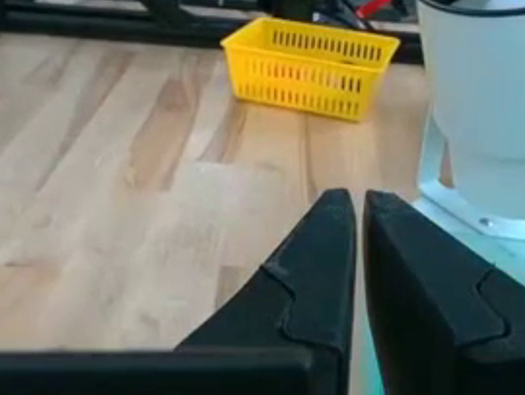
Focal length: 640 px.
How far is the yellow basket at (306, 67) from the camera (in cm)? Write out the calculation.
True size ≈ 14.1 cm
Edges: (226, 54), (377, 79)
Apparent size = √((377 - 226)² + (79 - 54)²) = 153 px
Depth = focal length × true size / apparent size = 640 × 14.1 / 153 = 59.0 cm
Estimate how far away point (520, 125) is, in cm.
33.0
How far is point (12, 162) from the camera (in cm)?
45.6
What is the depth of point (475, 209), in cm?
41.5
